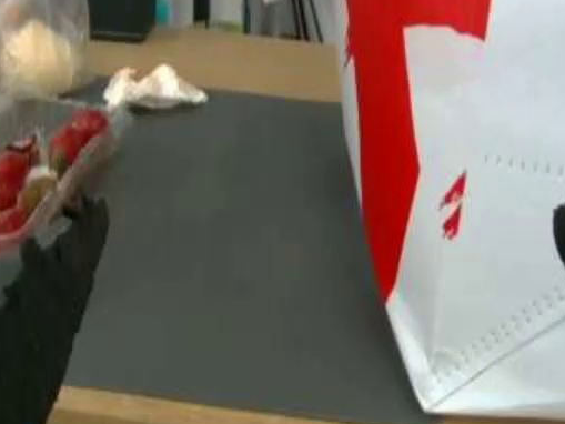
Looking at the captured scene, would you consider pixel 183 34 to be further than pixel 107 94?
Yes

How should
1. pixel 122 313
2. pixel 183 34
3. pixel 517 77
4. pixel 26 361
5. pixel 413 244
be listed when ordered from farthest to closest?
1. pixel 183 34
2. pixel 122 313
3. pixel 413 244
4. pixel 517 77
5. pixel 26 361

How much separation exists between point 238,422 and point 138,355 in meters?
0.061

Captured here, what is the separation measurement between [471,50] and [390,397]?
0.424 ft

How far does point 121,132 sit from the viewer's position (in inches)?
17.11

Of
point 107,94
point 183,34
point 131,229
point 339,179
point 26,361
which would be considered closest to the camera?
point 26,361

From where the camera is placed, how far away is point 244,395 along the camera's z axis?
0.847ft

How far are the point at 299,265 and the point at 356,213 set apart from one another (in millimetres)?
79

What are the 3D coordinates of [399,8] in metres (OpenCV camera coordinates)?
(0.050, -0.065, 0.231)

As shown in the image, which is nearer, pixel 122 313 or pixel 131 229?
pixel 122 313

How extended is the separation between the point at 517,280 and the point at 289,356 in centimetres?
11.6

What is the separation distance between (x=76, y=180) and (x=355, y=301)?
188 millimetres

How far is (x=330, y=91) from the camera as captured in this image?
0.635 meters

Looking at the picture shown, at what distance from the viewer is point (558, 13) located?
0.199 metres

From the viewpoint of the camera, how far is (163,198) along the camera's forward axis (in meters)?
0.395

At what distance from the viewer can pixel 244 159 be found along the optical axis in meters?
0.459

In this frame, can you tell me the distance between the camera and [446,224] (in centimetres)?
23.0

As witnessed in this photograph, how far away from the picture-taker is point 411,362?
0.840 feet

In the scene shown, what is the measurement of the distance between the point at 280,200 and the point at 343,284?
0.307ft

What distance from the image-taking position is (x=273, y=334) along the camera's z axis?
29.2 centimetres

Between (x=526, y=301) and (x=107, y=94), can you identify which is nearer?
(x=526, y=301)

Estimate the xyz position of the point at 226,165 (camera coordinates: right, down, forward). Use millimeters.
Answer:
(-46, -28, 447)

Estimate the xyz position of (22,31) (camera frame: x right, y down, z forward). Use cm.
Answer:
(-24.4, -12.7, 51.0)
